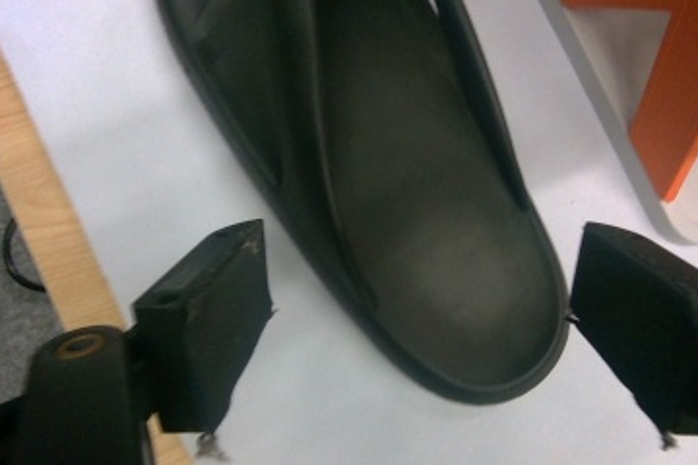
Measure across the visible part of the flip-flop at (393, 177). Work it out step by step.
Physical size ~ 10.3 cm
Endpoints: (282, 219), (507, 135)
Size in the image = sqrt((507 - 282)**2 + (219 - 135)**2) = 240 px
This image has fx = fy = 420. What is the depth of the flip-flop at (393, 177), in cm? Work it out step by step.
Distance = focal length * physical size / size in the image = 420 * 10.3 / 240 = 18.0 cm
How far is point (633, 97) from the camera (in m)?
0.206
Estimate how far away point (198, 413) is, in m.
0.069
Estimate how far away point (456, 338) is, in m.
0.177
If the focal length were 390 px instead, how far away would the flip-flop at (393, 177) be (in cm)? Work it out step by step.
Distance = focal length * physical size / size in the image = 390 * 10.3 / 240 = 16.7 cm
